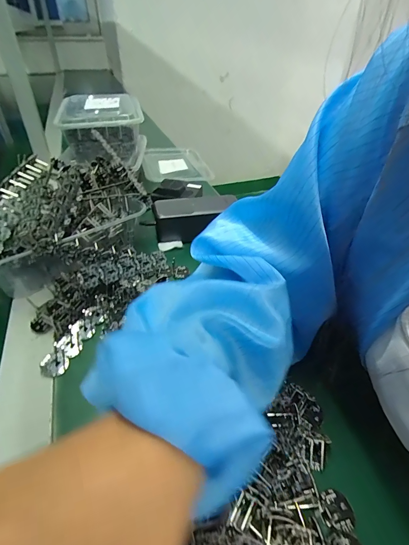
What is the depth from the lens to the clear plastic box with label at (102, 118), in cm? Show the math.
Opposite edges: (54, 120), (144, 119)
Actual size across the view: about 17.2 cm
Size in the image = sqrt((144 - 54)^2 + (120 - 119)^2) = 90 px
Focal length: about 310 px
Distance from the camera = focal length * actual size / size in the image = 310 * 17.2 / 90 = 59.2 cm
